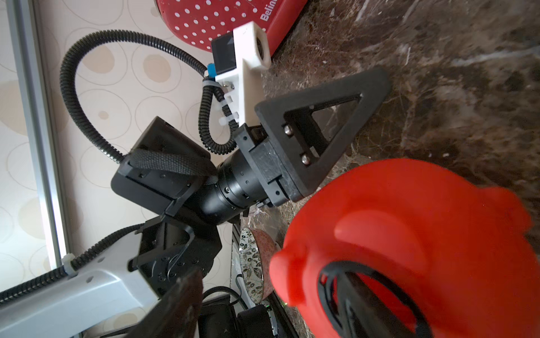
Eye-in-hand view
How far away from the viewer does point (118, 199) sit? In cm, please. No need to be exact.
48 cm

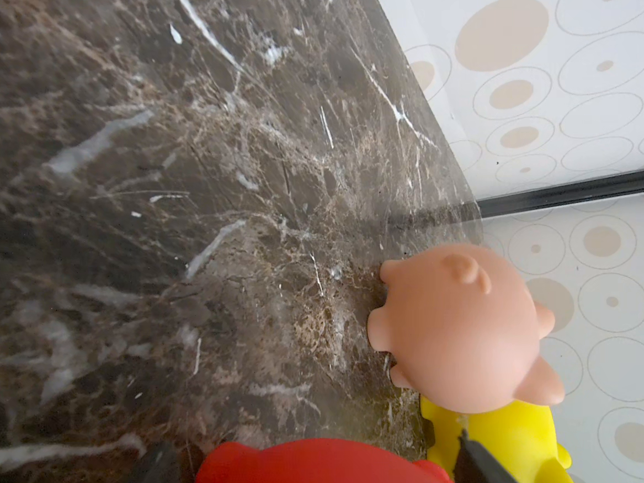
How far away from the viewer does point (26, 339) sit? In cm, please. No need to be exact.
9 cm

